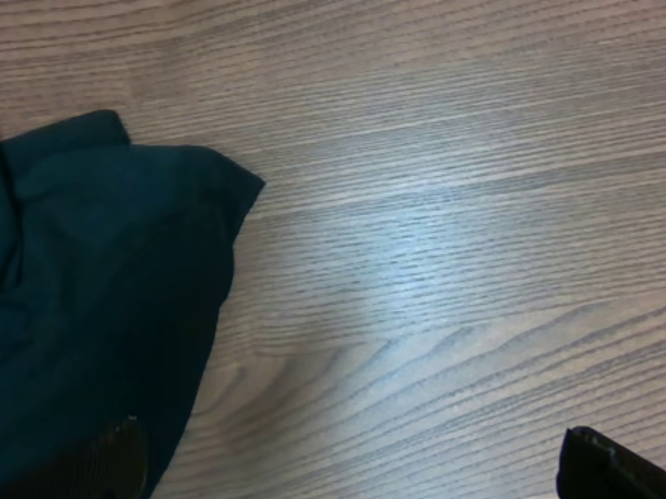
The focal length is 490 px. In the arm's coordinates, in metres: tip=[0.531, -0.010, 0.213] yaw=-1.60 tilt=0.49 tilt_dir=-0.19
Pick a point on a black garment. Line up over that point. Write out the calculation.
Black garment: at (54, 233)
Where the gripper would land: (322, 334)
Error right in the picture ≈ -0.159 m
Error up in the picture ≈ 0.059 m
Picture right, in the arm's axes = (cos(yaw), sin(yaw)) = (cos(-1.60), sin(-1.60)) = (-0.029, -1.000)
Picture up, in the arm's axes = (-sin(yaw), cos(yaw)) = (1.000, -0.029)
Move = error right × picture right + error up × picture up = -0.159 × (-0.029, -1.000) + 0.059 × (1.000, -0.029) = (0.064, 0.157) m
Goal = tip + move = (0.531, -0.010) + (0.064, 0.157) = (0.595, 0.147) m
Length of the move = √(0.064² + 0.157²) = 0.170 m
Lined up already (within 0.02 m)? 0.170 ≥ 0.02, so no
